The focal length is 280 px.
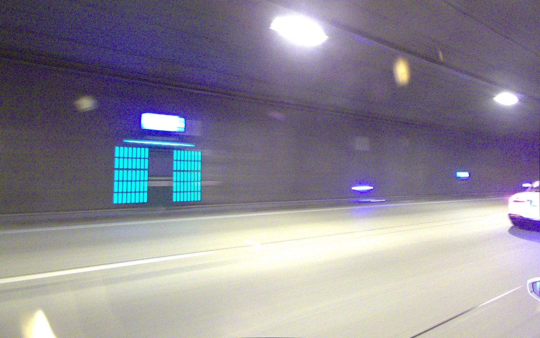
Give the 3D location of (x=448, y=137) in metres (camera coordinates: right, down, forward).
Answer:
(12.02, -2.21, 18.84)

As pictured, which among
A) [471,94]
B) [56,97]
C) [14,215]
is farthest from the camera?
[471,94]

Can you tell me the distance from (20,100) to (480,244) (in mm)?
12101

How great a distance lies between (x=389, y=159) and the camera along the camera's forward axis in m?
15.8

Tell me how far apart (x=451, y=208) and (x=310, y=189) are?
5830 millimetres

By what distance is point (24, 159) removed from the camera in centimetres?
774

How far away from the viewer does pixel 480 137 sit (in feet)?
69.0

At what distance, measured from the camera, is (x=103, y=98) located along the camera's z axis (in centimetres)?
873

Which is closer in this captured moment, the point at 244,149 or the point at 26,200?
the point at 26,200

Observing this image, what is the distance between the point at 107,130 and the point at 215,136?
3.56 m

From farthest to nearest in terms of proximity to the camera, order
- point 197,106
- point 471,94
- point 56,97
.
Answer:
point 471,94 → point 197,106 → point 56,97

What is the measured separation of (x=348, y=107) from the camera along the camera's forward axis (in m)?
13.8

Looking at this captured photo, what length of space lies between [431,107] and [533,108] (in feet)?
19.0

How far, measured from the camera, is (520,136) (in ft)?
78.2

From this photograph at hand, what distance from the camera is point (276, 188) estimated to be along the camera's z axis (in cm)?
1195

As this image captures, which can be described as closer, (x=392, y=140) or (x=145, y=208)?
(x=145, y=208)

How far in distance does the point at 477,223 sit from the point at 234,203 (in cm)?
784

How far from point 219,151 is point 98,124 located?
4.01 meters

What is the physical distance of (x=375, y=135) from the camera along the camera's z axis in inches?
600

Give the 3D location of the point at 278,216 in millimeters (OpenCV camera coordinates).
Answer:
(201, 1377, 8703)

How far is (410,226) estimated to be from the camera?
760 centimetres

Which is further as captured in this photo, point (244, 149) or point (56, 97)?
point (244, 149)

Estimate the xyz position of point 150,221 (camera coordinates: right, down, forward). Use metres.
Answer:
(-3.35, 1.32, 7.61)
